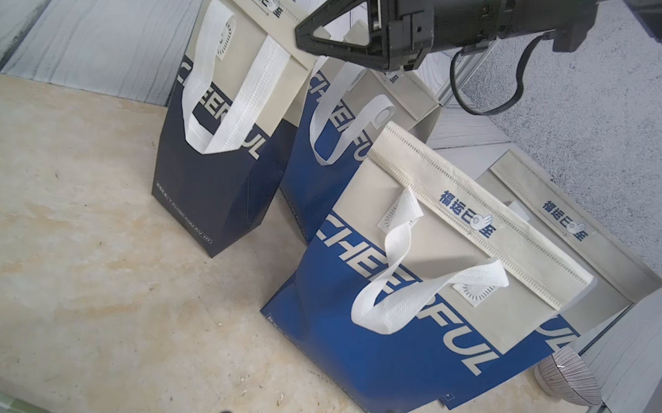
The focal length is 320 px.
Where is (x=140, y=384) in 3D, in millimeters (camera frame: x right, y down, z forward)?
(-171, 149, 253)

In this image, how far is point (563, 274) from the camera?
0.841ft

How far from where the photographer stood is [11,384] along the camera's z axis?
20.7cm

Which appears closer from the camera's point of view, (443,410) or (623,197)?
(443,410)

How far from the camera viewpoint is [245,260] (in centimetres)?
40.6

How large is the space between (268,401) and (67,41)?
0.51 metres

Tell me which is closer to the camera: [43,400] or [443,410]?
[43,400]

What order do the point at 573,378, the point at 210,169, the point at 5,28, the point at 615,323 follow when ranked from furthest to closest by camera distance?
the point at 615,323 > the point at 573,378 > the point at 5,28 > the point at 210,169

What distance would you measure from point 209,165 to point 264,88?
10.1cm

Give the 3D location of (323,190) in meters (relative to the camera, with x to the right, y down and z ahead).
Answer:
(-0.013, -0.018, 0.452)

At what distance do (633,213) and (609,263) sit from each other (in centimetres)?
43.3

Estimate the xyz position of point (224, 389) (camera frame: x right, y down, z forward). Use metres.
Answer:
(-0.106, 0.171, 0.289)

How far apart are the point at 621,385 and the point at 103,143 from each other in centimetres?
99.9

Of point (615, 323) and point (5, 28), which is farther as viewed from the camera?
point (615, 323)

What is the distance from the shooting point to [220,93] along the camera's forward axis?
0.31m

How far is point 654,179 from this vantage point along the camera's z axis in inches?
25.63

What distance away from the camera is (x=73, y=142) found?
37.8 cm

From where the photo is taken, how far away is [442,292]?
0.28 meters

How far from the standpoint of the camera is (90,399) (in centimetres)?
22.7

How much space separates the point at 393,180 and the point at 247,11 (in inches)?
7.36

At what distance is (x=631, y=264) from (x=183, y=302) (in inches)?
18.25

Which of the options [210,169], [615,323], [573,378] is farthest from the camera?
[615,323]

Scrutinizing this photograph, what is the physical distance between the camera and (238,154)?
32.1 centimetres
